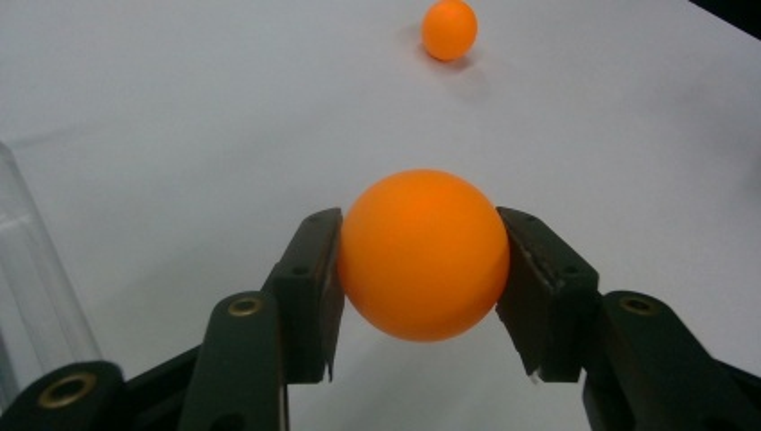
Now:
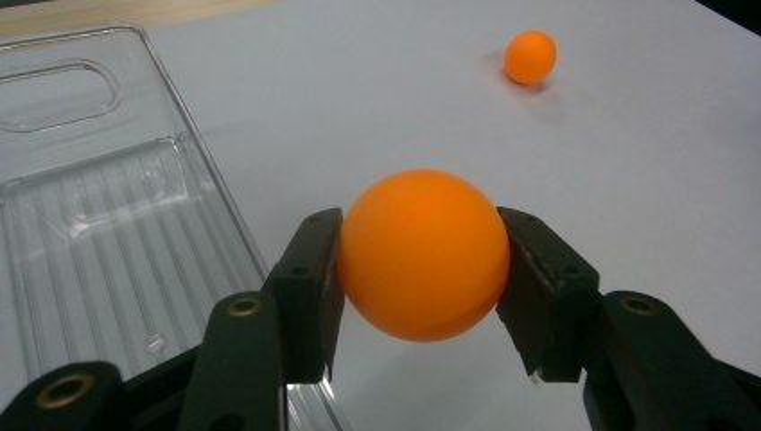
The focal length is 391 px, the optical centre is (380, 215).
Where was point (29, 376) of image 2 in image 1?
out of view
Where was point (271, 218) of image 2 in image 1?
[130, 241]
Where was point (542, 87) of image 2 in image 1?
[465, 63]
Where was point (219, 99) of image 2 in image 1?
[69, 94]
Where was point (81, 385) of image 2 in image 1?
on the gripper
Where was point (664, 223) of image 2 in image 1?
[596, 210]
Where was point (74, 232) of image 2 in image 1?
out of view
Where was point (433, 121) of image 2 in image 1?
[339, 108]
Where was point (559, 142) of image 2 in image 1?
[483, 125]
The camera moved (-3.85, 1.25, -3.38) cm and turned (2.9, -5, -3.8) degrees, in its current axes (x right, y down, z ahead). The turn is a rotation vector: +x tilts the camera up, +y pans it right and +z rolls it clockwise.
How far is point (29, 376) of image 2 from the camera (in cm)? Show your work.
Same point in image 1: out of view, so can't triangulate
Estimated depth ≈ 16.3 cm
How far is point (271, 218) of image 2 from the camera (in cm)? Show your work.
Same point in image 1: (130, 241)
Lens distortion: small
Without the rotation = (130, 241) rotated by (-2.9, 5, 3.8) degrees = (173, 244)
Parallax in x = 173 − 271 = -98 px
Pixels from centre = 173 − 380 = -207 px
Depth = (focal length × move right − pixels from centre × move ahead) / parallax = (391 × (-3.85) − (-207) × (-3.38)) / (-98) = (-1505.35 − 699.66) / (-98) = -2205.01 / (-98) = 22.5 cm
